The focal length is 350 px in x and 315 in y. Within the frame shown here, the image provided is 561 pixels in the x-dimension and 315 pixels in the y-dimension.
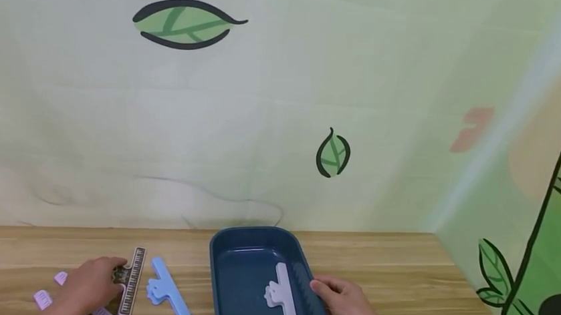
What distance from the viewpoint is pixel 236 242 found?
635 mm

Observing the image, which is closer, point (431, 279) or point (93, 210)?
point (93, 210)

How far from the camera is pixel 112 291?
490 millimetres

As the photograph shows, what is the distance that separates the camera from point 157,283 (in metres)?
0.559

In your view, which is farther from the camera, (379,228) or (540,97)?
(379,228)

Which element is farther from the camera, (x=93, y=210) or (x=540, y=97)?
(x=93, y=210)

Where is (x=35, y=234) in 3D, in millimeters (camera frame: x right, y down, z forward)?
(-475, 166, 629)

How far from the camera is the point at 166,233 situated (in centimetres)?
68.7

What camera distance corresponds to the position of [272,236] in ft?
2.183

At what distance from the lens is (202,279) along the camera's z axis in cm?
60.7

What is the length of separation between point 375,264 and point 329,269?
102mm

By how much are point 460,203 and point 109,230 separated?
0.708 metres

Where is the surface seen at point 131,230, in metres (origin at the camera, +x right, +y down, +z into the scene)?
(-0.302, 0.166, 0.676)

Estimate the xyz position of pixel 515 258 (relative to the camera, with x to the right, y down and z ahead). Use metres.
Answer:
(0.397, 0.192, 0.619)

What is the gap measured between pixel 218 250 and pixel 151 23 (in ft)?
1.424

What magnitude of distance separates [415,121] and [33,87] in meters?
0.588

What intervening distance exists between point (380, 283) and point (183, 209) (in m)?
0.407

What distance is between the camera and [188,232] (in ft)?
2.288

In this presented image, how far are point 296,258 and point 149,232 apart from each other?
0.984ft

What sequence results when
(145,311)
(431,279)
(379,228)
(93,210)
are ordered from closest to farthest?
1. (145,311)
2. (93,210)
3. (431,279)
4. (379,228)

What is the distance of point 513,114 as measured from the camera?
594mm

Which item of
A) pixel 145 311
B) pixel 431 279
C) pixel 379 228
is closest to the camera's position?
pixel 145 311

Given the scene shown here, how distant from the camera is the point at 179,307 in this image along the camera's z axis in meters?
0.539
